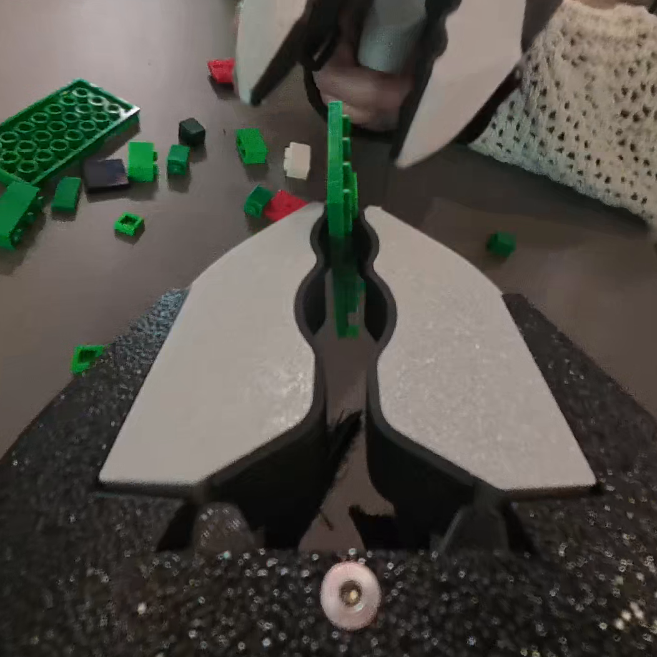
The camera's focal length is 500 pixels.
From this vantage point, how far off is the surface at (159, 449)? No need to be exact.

0.07 m.

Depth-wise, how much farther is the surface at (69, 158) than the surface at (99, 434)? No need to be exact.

0.12 m.

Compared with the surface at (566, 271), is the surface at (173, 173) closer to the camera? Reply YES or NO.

YES.

